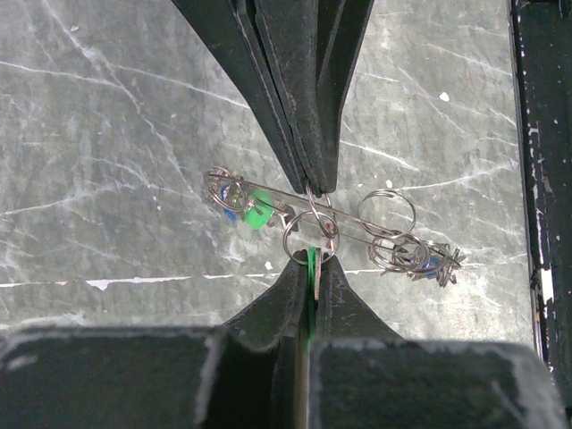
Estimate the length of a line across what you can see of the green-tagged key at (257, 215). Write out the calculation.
Real span: about 3.7 cm
Opposite edges: (254, 228), (265, 192)
Span in the image = sqrt((265 - 254)^2 + (228 - 192)^2) = 38 px
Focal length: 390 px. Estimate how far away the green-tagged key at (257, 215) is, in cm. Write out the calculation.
Depth = focal length * real span / span in the image = 390 * 3.7 / 38 = 38.0 cm
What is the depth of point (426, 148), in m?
0.387
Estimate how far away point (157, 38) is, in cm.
39.3
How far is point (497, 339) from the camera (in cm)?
37.3
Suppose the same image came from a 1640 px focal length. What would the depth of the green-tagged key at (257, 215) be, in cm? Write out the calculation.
Depth = focal length * real span / span in the image = 1640 * 3.7 / 38 = 159.7 cm
